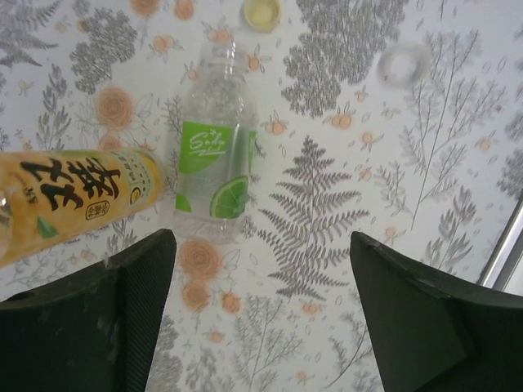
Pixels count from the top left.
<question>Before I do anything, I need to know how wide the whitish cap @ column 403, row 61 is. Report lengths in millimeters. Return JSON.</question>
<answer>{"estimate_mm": 40}</answer>
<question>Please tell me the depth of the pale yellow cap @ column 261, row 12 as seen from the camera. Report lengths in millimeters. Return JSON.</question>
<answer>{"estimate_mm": 278}</answer>
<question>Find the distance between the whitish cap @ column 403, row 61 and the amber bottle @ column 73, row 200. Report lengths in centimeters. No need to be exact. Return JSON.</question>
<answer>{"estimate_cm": 27}</answer>
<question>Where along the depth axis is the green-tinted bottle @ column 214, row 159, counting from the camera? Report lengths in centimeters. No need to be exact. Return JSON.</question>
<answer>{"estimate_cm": 25}</answer>
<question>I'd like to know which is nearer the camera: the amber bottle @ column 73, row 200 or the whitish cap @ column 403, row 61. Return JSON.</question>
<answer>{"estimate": "amber bottle"}</answer>
